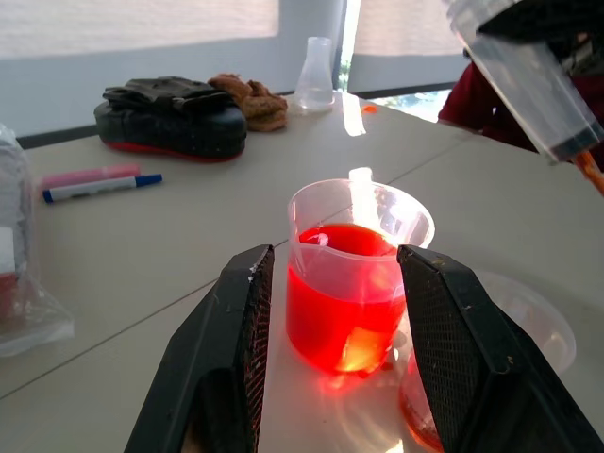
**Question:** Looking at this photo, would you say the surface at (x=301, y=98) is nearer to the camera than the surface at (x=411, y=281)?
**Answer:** no

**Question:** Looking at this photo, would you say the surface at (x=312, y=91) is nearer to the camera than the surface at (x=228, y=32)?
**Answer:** yes

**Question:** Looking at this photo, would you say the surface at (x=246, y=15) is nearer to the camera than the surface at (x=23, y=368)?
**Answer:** no

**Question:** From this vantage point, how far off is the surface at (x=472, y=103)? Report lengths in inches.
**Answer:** 35.3

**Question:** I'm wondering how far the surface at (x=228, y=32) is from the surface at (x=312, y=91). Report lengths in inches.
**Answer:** 12.0

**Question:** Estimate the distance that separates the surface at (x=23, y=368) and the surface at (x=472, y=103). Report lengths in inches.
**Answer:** 38.0

